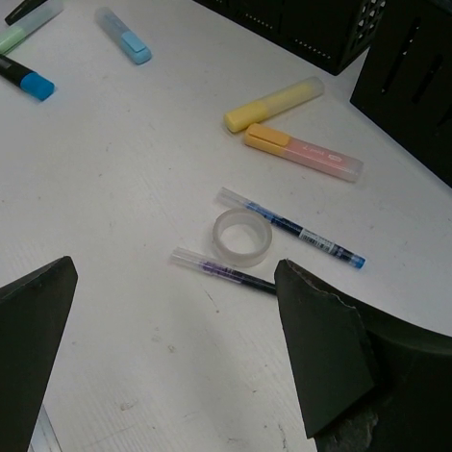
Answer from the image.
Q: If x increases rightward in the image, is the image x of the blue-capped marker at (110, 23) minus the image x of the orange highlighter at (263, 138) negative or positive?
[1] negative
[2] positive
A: 1
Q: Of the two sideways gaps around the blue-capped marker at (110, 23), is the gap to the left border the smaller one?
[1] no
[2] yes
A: 2
